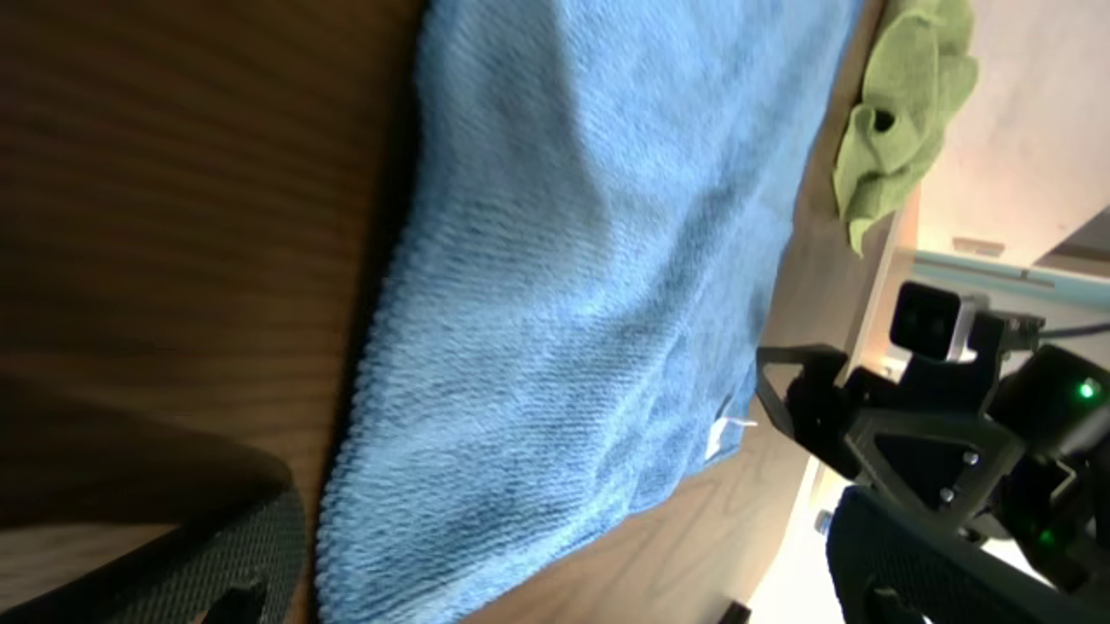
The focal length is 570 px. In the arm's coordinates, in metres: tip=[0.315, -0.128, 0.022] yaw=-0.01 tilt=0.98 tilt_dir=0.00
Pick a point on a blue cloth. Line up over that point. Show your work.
Blue cloth: at (621, 113)
Spot straight below the gripper: (408, 436)
Gap right in the image ≈ 0.080 m
Gap up in the image ≈ 0.055 m
Image right, in the arm's axes = (cos(yaw), sin(yaw)) = (cos(-0.01), sin(-0.01)) = (1.000, -0.010)
Image up, in the arm's axes = (-sin(yaw), cos(yaw)) = (0.010, 1.000)
Move = gap right * image right + gap up * image up = 0.080 * (1.000, -0.010) + 0.055 * (0.010, 1.000) = (0.081, 0.054) m
New position = tip + move = (0.315, -0.128) + (0.081, 0.054) = (0.396, -0.074) m
Distance to move = sqrt(0.081^2 + 0.054^2) = 0.097 m
Lined up before moving (within 0.02 m)? 0.097 >= 0.02, so no
